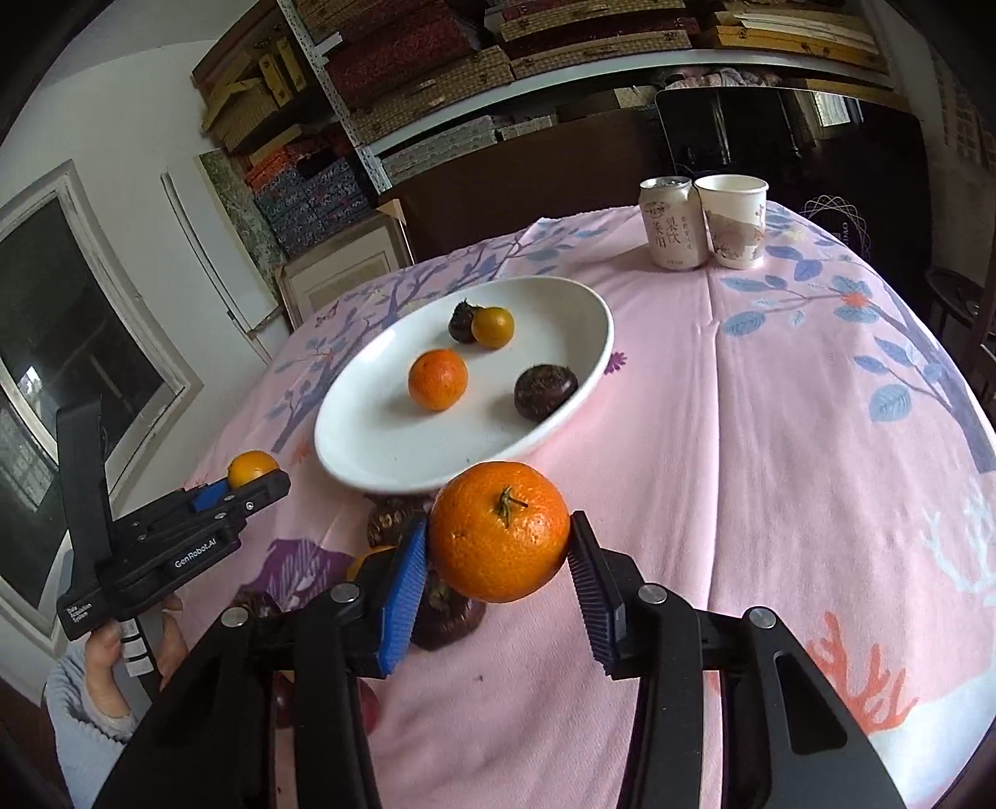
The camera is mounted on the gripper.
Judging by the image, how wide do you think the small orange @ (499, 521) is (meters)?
My estimate is 0.041 meters.

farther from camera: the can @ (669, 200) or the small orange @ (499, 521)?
Probably the can.

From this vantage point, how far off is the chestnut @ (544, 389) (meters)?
Approximately 0.234 meters.

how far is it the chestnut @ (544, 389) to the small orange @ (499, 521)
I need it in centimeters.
That's roughly 14.3 centimeters.

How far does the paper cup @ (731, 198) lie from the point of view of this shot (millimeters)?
Roughly 245 millimeters from the viewpoint.

